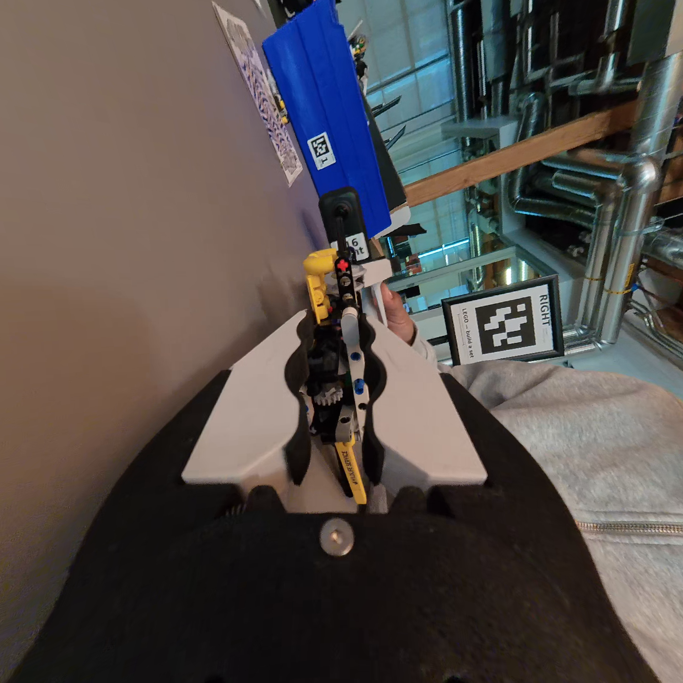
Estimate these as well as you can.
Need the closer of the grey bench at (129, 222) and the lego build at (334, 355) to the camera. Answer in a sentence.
I'd say the grey bench.
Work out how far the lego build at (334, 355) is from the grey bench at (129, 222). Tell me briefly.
~10.1 cm
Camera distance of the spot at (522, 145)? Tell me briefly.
242.2 cm, roughly.
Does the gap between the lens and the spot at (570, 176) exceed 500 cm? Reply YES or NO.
NO.
